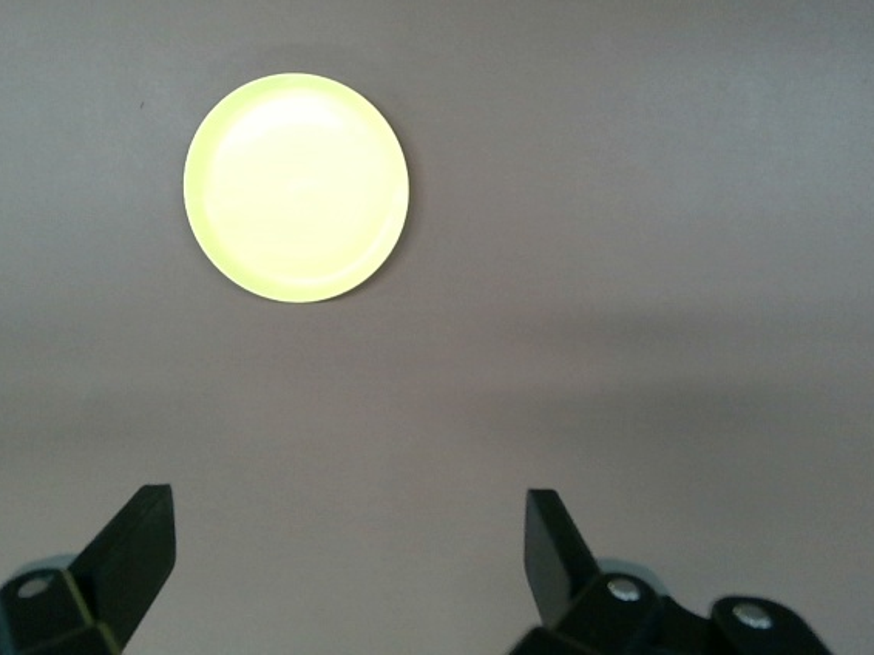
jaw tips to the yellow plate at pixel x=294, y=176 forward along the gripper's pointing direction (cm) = 35
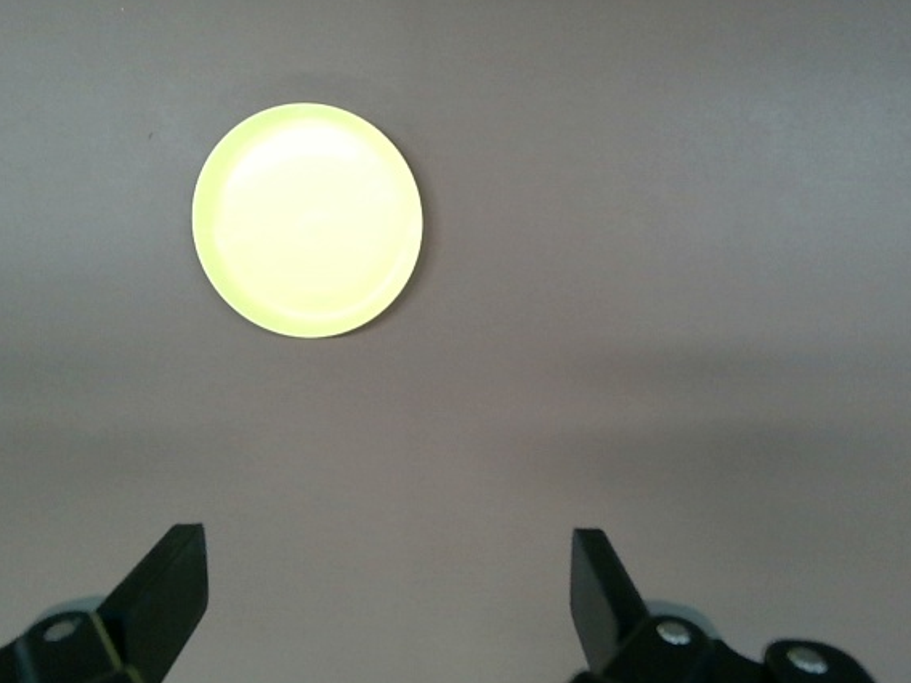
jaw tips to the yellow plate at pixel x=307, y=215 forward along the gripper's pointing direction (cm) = 35
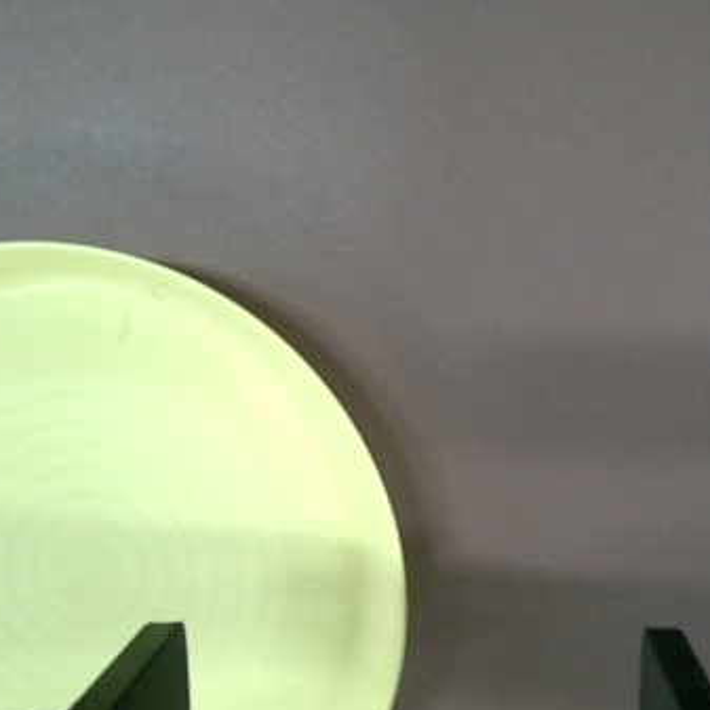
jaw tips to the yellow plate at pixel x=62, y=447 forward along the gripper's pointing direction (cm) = 6
